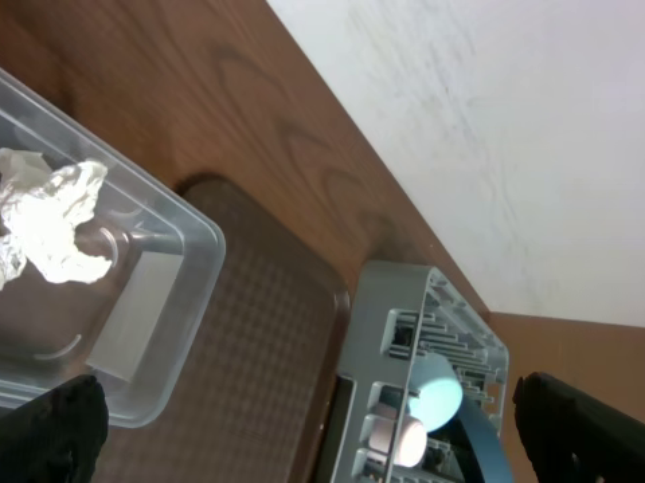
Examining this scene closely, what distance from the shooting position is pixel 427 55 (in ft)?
1.57

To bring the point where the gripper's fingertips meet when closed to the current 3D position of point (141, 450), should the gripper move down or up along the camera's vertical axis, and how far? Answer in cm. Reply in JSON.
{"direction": "down", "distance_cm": 13.8}

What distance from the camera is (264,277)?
46.3cm

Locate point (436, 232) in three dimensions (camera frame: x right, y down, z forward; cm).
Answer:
(21.8, -1.7, 85.0)

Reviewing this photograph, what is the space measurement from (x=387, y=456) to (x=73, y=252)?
416 millimetres

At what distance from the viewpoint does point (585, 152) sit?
546 millimetres

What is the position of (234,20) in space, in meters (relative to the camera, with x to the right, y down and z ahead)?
(-0.088, -0.220, 0.430)

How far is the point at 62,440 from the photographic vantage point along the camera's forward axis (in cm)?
7.8

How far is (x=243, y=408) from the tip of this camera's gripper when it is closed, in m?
0.38

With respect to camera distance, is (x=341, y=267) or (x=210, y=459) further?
(x=341, y=267)

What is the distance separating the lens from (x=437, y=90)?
0.52 meters

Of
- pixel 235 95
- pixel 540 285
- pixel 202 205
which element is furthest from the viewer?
pixel 540 285

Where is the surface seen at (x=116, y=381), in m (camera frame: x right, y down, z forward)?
(-0.127, 0.087, 0.263)

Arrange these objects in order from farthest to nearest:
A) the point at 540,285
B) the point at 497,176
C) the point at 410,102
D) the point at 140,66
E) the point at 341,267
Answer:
the point at 540,285 > the point at 497,176 > the point at 341,267 > the point at 410,102 > the point at 140,66

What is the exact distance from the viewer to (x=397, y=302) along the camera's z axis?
0.58m

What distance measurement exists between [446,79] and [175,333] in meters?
0.41

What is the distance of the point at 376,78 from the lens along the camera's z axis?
1.733 feet

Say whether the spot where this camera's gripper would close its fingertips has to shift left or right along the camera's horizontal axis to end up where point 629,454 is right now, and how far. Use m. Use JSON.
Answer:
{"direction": "right", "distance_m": 0.049}

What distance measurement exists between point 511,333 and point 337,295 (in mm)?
746

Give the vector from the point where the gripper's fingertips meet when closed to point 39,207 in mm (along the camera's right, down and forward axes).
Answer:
(-142, -52, 123)

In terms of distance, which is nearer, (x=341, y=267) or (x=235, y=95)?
(x=235, y=95)

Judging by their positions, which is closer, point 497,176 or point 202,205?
point 202,205

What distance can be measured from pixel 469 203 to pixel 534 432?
2.198ft

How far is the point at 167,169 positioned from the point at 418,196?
480 millimetres

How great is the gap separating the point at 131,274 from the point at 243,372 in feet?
0.55

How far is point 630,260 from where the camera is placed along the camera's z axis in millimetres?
748

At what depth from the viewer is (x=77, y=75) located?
12.15 inches
